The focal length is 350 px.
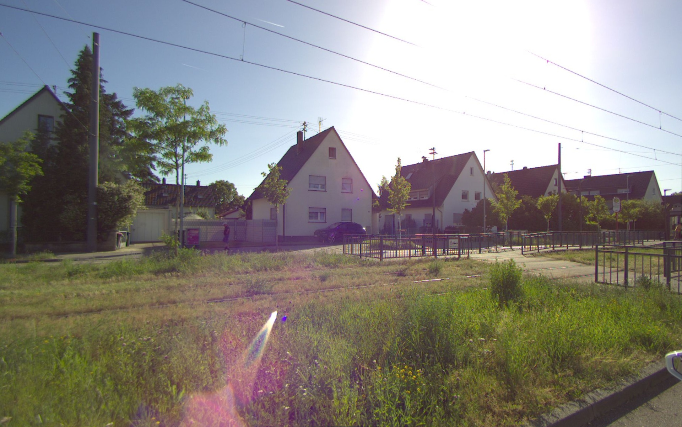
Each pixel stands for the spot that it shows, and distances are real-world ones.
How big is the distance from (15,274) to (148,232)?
2056 centimetres

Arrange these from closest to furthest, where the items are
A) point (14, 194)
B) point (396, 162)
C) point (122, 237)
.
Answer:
point (14, 194)
point (122, 237)
point (396, 162)

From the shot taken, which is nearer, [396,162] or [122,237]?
[122,237]

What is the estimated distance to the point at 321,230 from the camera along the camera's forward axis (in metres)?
27.8

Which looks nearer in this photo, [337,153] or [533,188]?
[337,153]

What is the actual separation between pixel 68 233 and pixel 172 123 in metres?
11.9

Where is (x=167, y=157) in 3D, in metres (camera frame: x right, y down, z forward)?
(-5.85, -1.87, 11.61)

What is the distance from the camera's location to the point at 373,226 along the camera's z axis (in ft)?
125

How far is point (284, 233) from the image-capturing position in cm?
2927

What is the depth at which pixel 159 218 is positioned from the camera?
1126 inches

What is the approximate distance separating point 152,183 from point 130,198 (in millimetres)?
42009

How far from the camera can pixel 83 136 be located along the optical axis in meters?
20.1

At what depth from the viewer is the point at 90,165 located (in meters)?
18.1

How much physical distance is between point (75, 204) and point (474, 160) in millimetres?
38067

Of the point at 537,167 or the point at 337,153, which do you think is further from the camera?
the point at 537,167

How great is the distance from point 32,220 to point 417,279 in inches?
778

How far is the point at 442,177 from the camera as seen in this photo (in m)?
41.3

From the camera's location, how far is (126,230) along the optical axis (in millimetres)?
23439

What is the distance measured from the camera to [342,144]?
105 ft

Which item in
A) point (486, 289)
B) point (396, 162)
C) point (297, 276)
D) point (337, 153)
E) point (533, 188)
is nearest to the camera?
point (486, 289)

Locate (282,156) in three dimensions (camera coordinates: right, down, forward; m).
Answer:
(-6.52, -6.12, 37.68)

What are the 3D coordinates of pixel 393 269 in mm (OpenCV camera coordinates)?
(1498, 1538, 10562)

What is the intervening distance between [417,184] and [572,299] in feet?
123
